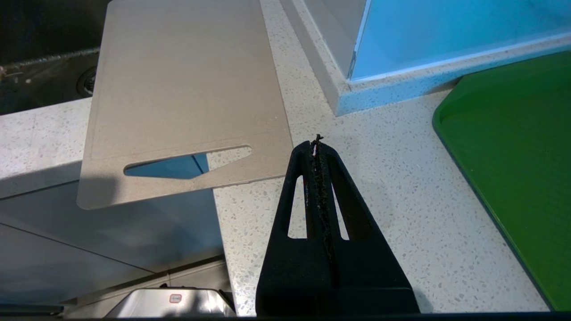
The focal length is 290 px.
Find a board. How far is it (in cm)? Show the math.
Location: (187, 89)
Edges: (91, 107), (277, 75)
Span in the image = √((277 − 91)² + (107 − 75)²) = 189 px
Real span ≈ 26.0 cm
Depth = focal length × real span / span in the image = 290 × 26.0 / 189 = 39.9 cm
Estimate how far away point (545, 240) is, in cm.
31.4
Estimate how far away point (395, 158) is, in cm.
36.3
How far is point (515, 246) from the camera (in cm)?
30.2
